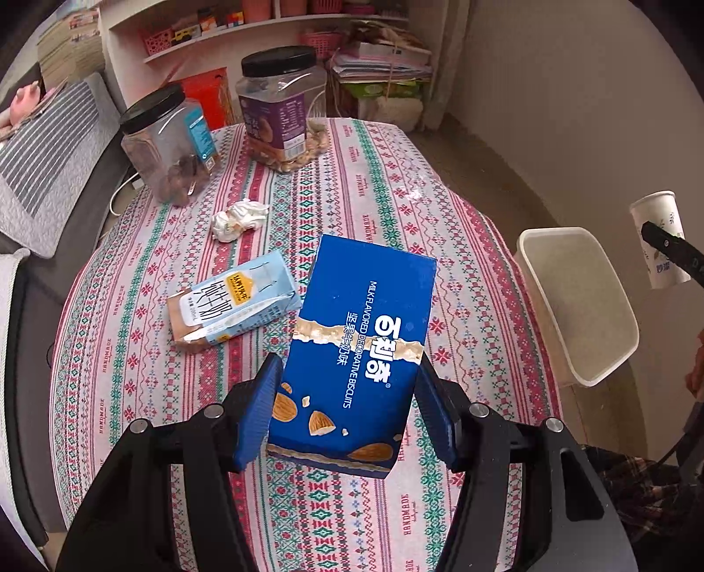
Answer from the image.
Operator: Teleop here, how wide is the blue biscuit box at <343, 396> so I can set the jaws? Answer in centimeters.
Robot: 5.1 cm
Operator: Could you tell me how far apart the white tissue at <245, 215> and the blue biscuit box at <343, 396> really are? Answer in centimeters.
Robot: 24.0 cm
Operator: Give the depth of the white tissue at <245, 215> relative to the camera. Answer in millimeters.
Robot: 274 mm
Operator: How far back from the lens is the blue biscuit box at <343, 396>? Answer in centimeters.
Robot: 9.9 cm
